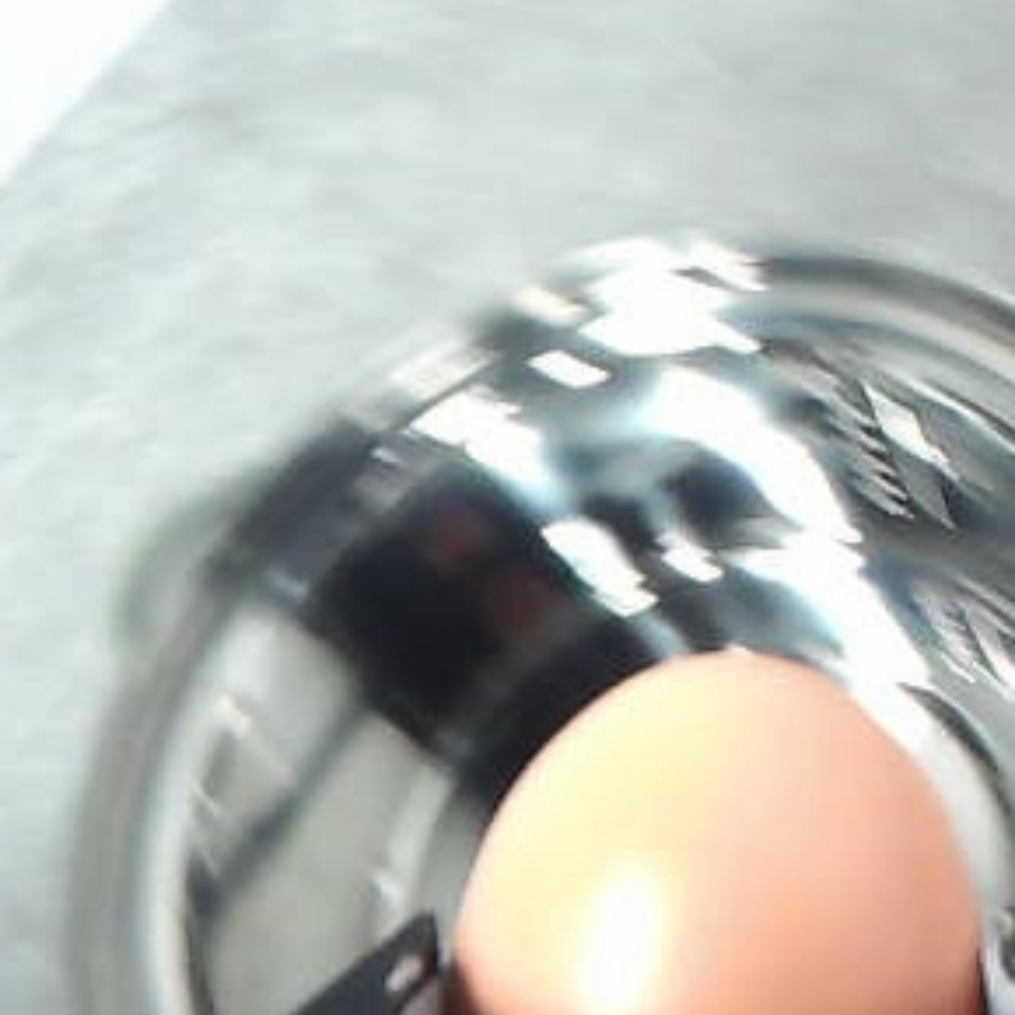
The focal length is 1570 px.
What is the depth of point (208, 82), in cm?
73.4
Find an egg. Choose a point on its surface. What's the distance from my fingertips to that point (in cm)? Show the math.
Where the fingertips would meet: pixel (715, 954), depth ~ 13.4 cm
Egg: pixel (715, 995), depth ~ 10.8 cm
Ahead = object depth - fingertip depth = 10.8 - 13.4 = -2.6 cm
Right of the fingertips ~ 0.0 cm
Down from the fingertips ~ -0.2 cm
Distance = sqrt(ahead**2 + right**2 + down**2) = sqrt((-2.6)**2 + 0.0**2 + (-0.2)**2) = 2.6 cm
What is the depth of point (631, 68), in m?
0.628
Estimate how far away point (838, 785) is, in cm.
11.9
